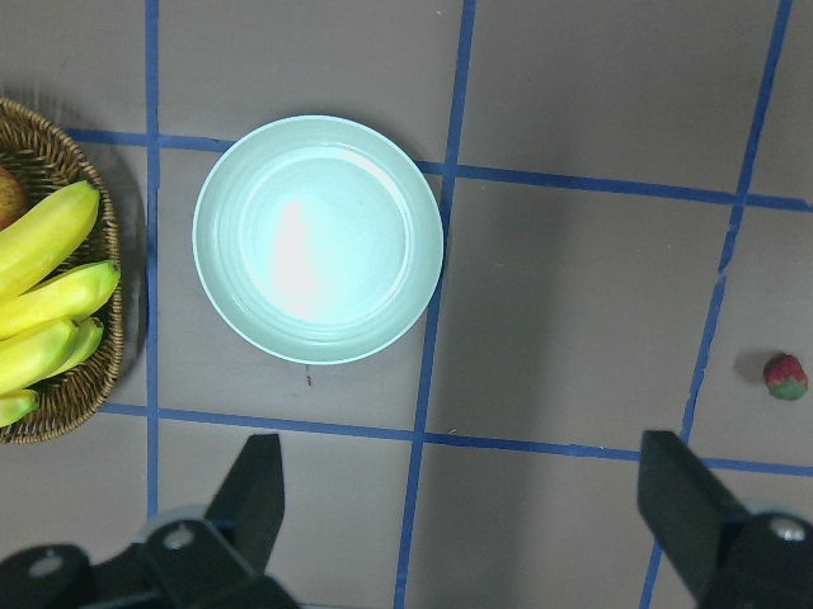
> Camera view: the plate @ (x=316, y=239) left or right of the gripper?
left
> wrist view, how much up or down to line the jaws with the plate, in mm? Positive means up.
+22
